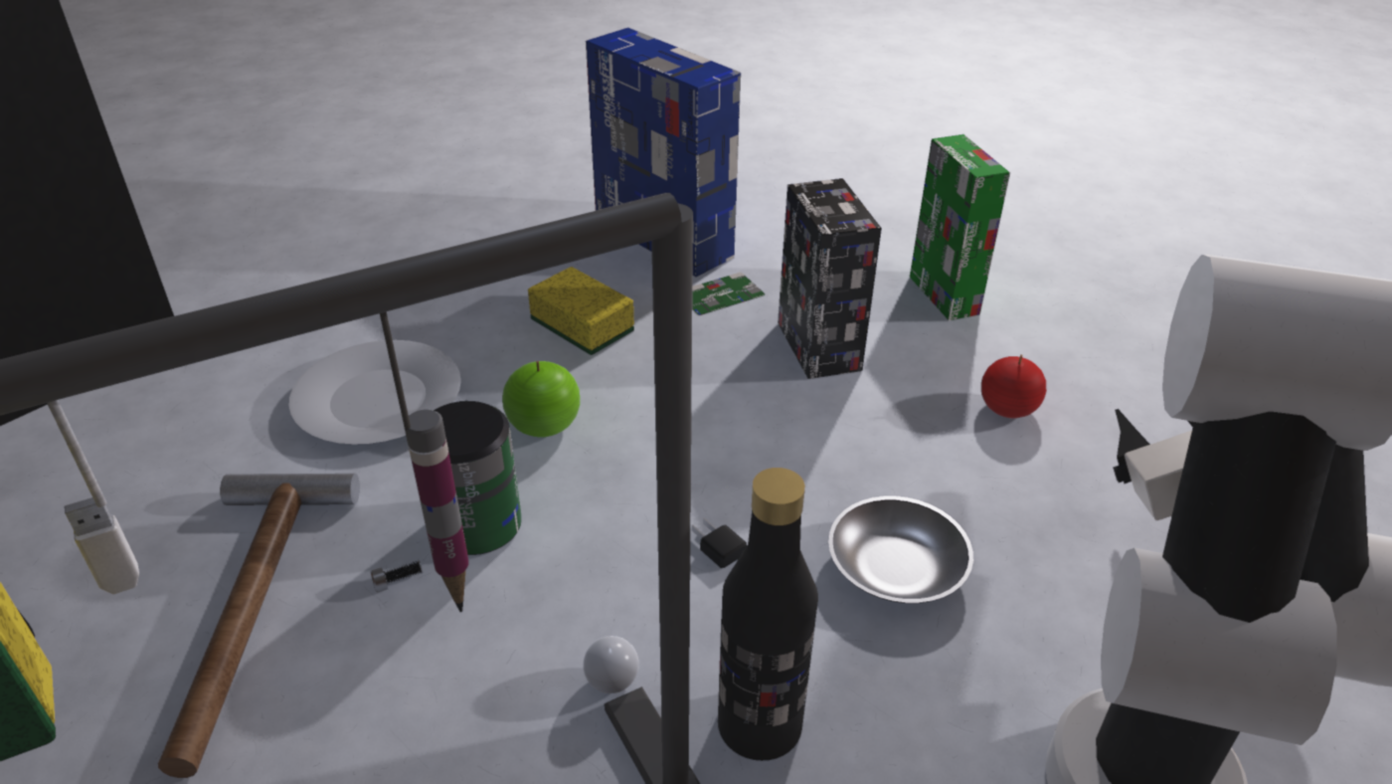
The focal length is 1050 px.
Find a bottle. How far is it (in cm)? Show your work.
Position in the image: (768, 626)
Edge pixels: (722, 612), (815, 616)
Span in the image = √((815 - 722)² + (616 - 612)²) = 93 px
Actual span ≈ 5.7 cm
Depth = focal length · actual span / span in the image = 1050 · 5.7 / 93 = 64.4 cm
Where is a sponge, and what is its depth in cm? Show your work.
Position in the image: (581, 309)
Edge pixels: (538, 283), (624, 335)
Span in the image = √((624 - 538)² + (335 - 283)²) = 100 px
Actual span ≈ 10.8 cm
Depth = focal length · actual span / span in the image = 1050 · 10.8 / 100 = 113.4 cm
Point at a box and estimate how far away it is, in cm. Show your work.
Position in the image: (827, 277)
Edge pixels: (822, 376), (836, 179)
Span in the image = √((836 - 822)² + (376 - 179)²) = 197 px
Actual span ≈ 19.3 cm
Depth = focal length · actual span / span in the image = 1050 · 19.3 / 197 = 102.9 cm
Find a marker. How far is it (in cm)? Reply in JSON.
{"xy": [438, 499], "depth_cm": 44.3}
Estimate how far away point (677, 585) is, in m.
0.556
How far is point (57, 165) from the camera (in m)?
0.725
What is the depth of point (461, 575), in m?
0.478
